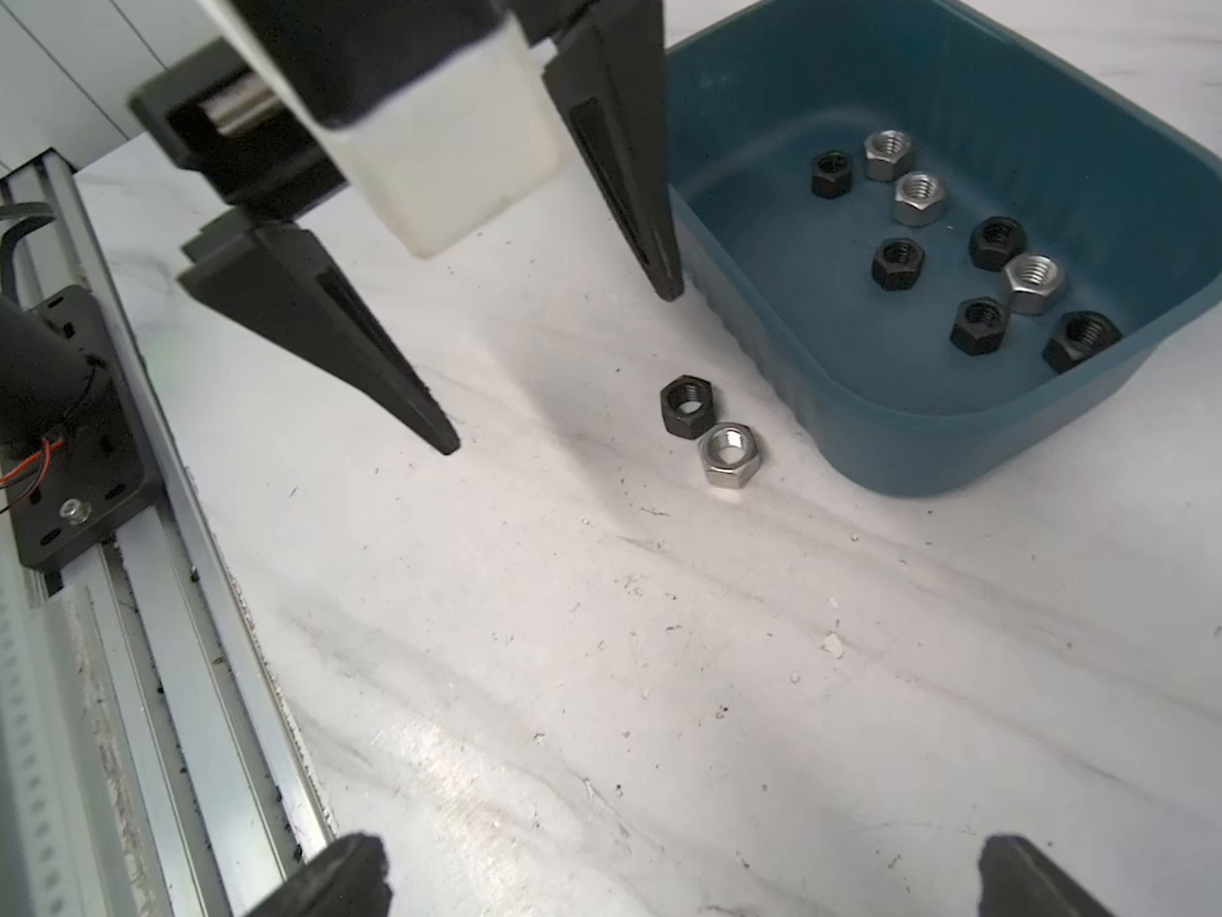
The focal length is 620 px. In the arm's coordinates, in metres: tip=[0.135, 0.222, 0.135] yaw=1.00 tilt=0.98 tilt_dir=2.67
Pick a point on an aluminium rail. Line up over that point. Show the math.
Aluminium rail: pixel (140, 577)
Where the gripper would land: (739, 881)
Error right in the image ≈ -0.287 m
Error up in the image ≈ 0.118 m
Image right, in the arm's axes = (cos(yaw), sin(yaw)) = (cos(1.00), sin(1.00)) = (0.540, 0.841)
Image up, in the arm's axes = (-sin(yaw), cos(yaw)) = (-0.841, 0.540)
Move = error right × image right + error up × image up = -0.287 × (0.540, 0.841) + 0.118 × (-0.841, 0.540) = (-0.254, -0.178) m
New position = tip + move = (0.135, 0.222) + (-0.254, -0.178) = (-0.119, 0.044) m
Distance to move = √((-0.254)² + (-0.178)²) = 0.310 m
Lined up before moving (within 0.02 m)? 0.310 ≥ 0.02, so no
